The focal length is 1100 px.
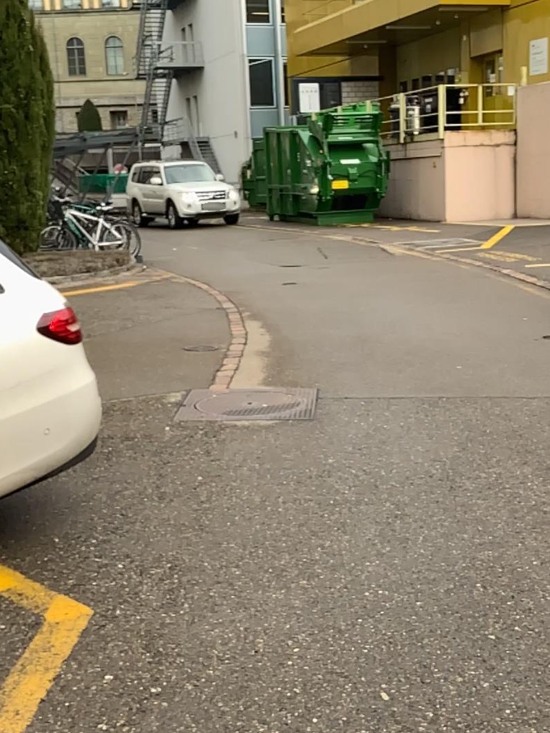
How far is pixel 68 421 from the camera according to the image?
4391mm

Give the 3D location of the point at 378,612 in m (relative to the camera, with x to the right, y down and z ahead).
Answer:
(0.35, 0.83, 3.69)

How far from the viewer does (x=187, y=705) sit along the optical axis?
312 cm

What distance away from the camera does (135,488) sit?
4.91m

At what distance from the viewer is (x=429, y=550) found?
13.8 ft

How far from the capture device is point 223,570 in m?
4.06

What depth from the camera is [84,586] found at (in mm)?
3966

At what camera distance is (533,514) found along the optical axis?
4560 mm

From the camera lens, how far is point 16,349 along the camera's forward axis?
4.17 metres

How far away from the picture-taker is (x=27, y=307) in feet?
13.8
